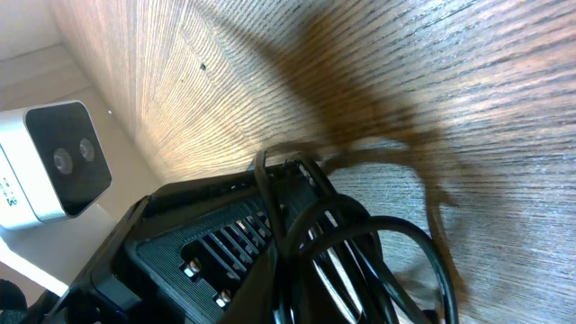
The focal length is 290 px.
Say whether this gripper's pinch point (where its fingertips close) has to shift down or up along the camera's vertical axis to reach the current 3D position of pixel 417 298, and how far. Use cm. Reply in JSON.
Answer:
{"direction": "down", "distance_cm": 3.9}

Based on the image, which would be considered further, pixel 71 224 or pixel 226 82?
pixel 226 82

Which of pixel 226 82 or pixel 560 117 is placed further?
pixel 226 82

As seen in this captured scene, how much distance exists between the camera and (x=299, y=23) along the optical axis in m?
0.11

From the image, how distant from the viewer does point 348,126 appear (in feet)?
0.40

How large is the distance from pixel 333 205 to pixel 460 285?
68 millimetres

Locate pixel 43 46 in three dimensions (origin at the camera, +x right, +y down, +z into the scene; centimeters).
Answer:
(-52.7, -25.1, 63.1)

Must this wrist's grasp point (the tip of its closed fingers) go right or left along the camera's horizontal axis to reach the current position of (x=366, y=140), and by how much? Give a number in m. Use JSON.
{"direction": "right", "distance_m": 0.033}

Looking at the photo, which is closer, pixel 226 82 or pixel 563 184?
pixel 563 184

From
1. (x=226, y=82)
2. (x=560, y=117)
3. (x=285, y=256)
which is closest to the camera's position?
(x=560, y=117)

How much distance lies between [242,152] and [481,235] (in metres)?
0.16

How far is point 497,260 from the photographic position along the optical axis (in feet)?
0.34

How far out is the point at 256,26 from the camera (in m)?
0.13

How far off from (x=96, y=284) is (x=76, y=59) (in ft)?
2.33

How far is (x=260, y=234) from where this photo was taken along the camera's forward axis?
12.5cm

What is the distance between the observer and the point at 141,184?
72.9cm

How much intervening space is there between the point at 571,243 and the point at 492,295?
0.145ft

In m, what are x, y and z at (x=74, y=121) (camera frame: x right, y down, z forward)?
(-0.089, -0.017, 0.122)

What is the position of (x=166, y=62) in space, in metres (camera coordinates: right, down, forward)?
(-0.098, -0.081, 0.238)

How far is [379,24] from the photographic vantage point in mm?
88

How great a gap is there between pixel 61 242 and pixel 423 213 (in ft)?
0.49

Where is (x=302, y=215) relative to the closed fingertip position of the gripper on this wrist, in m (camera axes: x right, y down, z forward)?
(0.007, -0.015, 0.013)

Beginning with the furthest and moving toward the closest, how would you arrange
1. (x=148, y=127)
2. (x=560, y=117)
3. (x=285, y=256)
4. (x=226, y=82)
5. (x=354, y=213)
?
1. (x=148, y=127)
2. (x=226, y=82)
3. (x=354, y=213)
4. (x=285, y=256)
5. (x=560, y=117)

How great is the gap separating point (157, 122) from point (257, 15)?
0.30 meters

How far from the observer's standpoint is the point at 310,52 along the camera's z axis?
0.12 m

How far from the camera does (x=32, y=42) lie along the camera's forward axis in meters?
0.60

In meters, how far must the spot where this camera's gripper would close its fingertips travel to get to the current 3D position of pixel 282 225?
0.02
